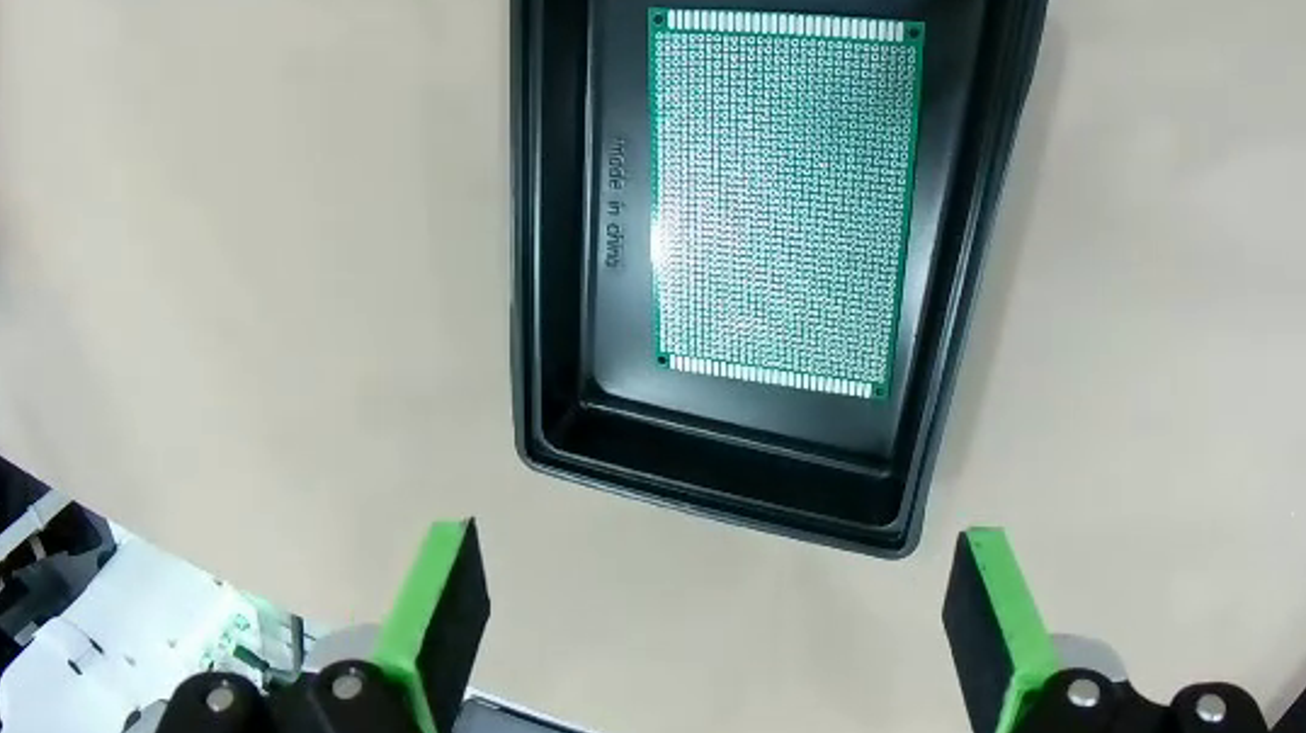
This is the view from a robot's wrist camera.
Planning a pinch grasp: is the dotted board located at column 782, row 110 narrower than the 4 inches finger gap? Yes
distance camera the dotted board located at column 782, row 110 From the lens, the dotted board located at column 782, row 110 is about 9.7 inches away.
